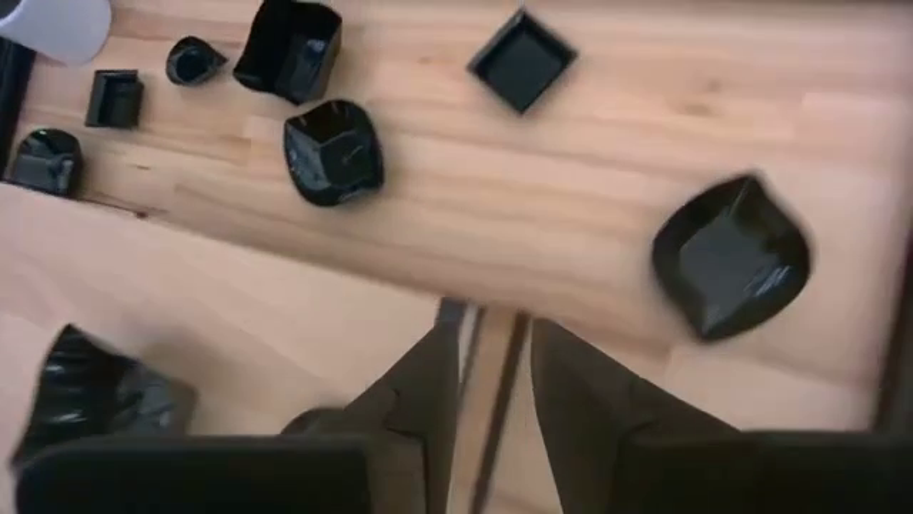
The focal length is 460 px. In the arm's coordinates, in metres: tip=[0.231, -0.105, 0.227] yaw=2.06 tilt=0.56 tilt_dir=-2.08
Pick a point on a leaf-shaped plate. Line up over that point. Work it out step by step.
Leaf-shaped plate: at (731, 257)
Where the gripper would land: (574, 319)
Gap right in the image ≈ 0.099 m
Gap up in the image ≈ 0.040 m
Image right, in the arm's axes = (cos(yaw), sin(yaw)) = (cos(2.06), sin(2.06)) = (-0.470, 0.883)
Image up, in the arm's axes = (-sin(yaw), cos(yaw)) = (-0.883, -0.470)
Move = gap right × image right + gap up × image up = 0.099 × (-0.470, 0.883) + 0.040 × (-0.883, -0.470) = (-0.082, 0.069) m
Goal = tip + move = (0.231, -0.105) + (-0.082, 0.069) = (0.149, -0.036) m
Distance to move = √((-0.082)² + 0.069²) = 0.107 m
Already lined up (within 0.02 m)? 0.107 ≥ 0.02, so no
